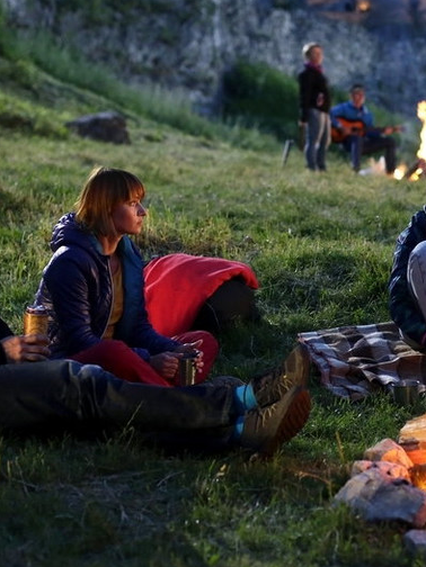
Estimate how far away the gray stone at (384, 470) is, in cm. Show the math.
Edge pixels: (350, 468), (409, 472)
Real span ≈ 22.5 cm
Span in the image = √((409 - 350)² + (472 - 468)²) = 59 px
Focal length ≈ 1090 px
Distance from the camera = focal length × real span / span in the image = 1090 × 22.5 / 59 = 415.7 cm
